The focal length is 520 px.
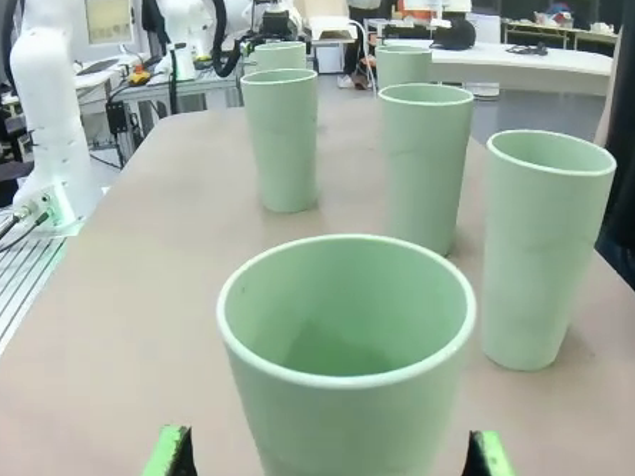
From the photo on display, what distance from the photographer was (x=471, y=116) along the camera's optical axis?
443mm

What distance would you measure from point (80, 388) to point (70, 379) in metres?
0.02

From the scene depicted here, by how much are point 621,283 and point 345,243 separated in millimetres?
386

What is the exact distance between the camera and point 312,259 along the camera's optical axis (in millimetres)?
212

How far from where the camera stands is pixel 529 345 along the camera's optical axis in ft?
1.13

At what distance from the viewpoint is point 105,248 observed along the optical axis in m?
0.57

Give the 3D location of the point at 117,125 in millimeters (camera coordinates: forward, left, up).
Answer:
(2458, 1011, 595)

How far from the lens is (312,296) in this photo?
0.22m

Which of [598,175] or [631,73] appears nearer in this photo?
[598,175]

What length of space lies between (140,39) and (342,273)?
3543 millimetres

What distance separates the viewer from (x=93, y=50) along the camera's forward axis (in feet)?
10.79

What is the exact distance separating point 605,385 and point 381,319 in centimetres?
23.7

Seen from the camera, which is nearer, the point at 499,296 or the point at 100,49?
the point at 499,296

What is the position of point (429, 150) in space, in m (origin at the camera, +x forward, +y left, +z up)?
(0.444, -0.099, 0.078)

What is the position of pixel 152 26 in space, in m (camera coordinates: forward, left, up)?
(3.104, 1.072, 1.426)

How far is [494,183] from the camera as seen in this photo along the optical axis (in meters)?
0.32

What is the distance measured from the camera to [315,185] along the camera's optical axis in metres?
0.64

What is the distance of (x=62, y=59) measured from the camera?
81.8cm

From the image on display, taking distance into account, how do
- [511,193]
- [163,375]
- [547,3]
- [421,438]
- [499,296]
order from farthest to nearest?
[547,3] → [163,375] → [499,296] → [511,193] → [421,438]

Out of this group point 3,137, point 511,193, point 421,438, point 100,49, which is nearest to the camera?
point 421,438

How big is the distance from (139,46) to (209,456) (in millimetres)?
3398

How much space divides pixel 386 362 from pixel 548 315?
0.541 ft

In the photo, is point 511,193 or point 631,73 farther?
point 631,73
